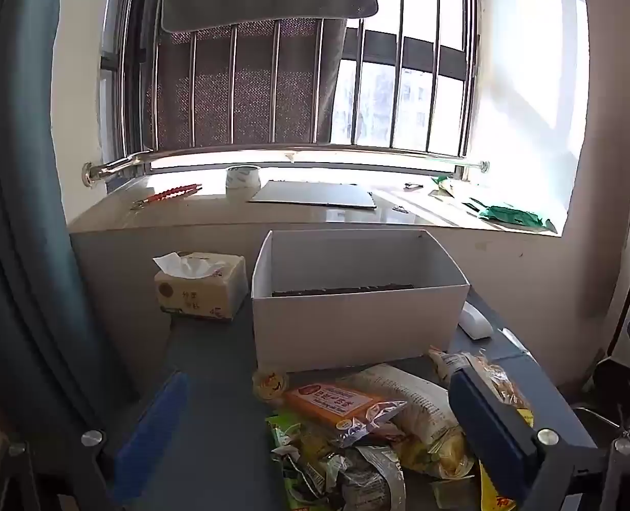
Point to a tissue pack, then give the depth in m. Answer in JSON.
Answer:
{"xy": [199, 285], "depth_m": 0.455}

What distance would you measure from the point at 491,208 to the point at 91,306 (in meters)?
0.955

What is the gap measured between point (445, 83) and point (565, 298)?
837 mm

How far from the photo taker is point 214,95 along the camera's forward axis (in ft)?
2.783

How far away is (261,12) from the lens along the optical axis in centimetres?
70.9

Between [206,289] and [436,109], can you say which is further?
[436,109]

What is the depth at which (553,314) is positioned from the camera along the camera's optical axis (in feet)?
2.490

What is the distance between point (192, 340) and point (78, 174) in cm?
55.7

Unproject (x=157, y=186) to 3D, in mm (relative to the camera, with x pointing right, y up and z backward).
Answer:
(-465, 211, -835)

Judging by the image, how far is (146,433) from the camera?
0.064 meters

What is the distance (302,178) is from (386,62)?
480 millimetres

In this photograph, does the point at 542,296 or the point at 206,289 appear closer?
the point at 206,289

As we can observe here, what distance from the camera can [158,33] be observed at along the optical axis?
717 millimetres

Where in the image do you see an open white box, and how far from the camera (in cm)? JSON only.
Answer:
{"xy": [358, 303], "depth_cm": 36.0}

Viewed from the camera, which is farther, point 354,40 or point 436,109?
point 436,109

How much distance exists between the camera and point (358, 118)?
92.8 centimetres

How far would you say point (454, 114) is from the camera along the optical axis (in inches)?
39.22

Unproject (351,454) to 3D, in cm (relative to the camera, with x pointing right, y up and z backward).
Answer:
(2.9, -16.1, -21.6)

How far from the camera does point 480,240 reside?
624mm
